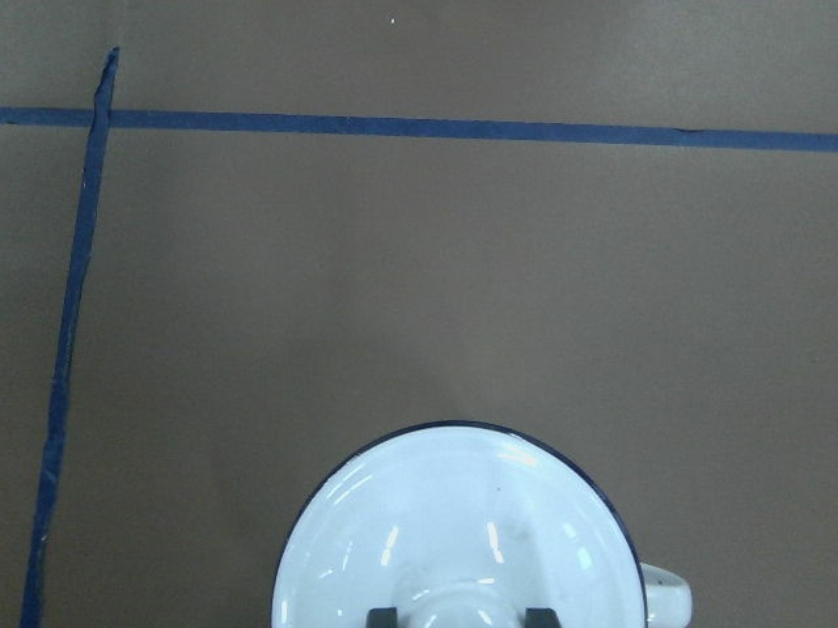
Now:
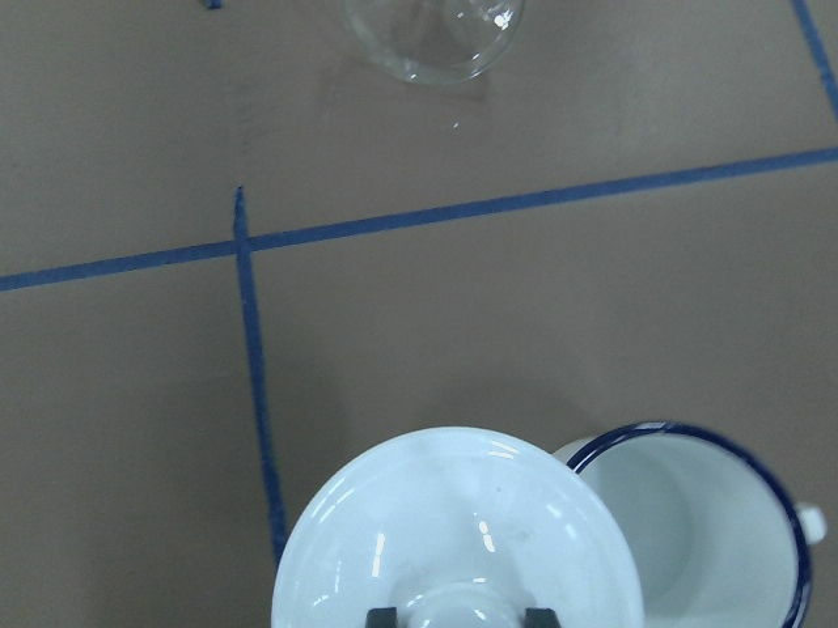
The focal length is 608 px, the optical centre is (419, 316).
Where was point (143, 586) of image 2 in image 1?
out of view
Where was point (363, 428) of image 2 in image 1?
[186, 365]
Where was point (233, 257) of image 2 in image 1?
[85, 129]
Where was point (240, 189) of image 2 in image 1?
[115, 50]
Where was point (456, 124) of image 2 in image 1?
[391, 22]
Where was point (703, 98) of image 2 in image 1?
[704, 48]
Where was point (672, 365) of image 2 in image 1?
[585, 367]
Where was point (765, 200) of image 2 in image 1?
[752, 187]
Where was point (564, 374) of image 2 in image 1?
[449, 350]
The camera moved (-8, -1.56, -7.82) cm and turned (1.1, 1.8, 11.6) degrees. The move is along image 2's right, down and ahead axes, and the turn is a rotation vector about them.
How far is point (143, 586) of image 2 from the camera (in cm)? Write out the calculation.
Same point in image 1: out of view, so can't triangulate
Depth by eye ≈ 35.3 cm
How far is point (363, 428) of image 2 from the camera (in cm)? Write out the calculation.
Same point in image 1: (186, 365)
Lens distortion: small
With the camera's turn undone = (186, 365) rotated by (-1.1, -1.8, -11.6) degrees = (179, 426)
Parallax in x = 179 - 363 = -184 px
Pixels from centre = 179 - 419 = -240 px
Depth = (focal length × move right - pixels from centre × move ahead) / parallax = (608 × (-8) - (-240) × (-7.82)) / (-184) = (-4864 - 1876.8) / (-184) = -6740.8 / (-184) = 36.6 cm
